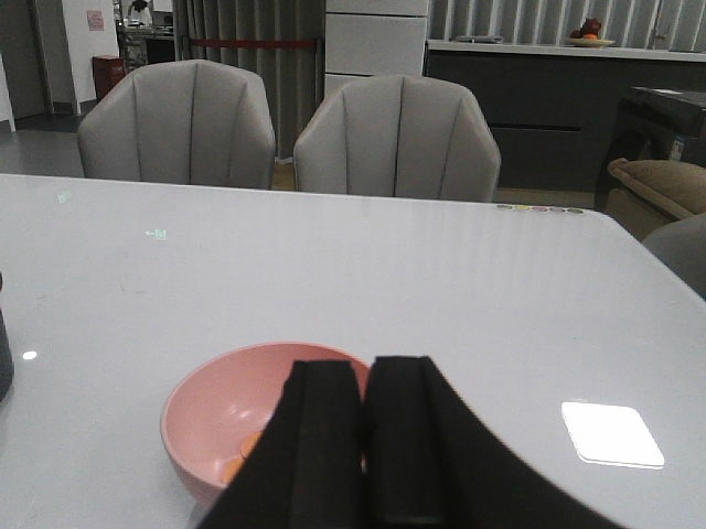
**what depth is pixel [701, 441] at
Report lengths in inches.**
roughly 15.6in

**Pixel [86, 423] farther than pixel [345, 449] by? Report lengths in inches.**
roughly 11.9in

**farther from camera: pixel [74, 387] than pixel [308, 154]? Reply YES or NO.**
NO

